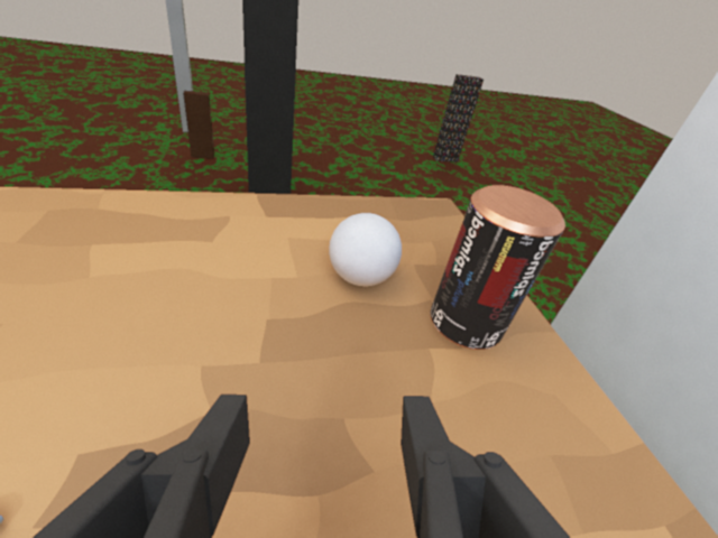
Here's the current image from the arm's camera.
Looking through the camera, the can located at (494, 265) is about 0.267 m away.
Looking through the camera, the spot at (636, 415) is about 0.642 m away.
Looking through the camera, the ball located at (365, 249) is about 0.321 m away.
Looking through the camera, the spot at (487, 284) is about 0.277 m away.
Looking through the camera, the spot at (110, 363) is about 0.263 m away.
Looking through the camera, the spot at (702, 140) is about 0.538 m away.
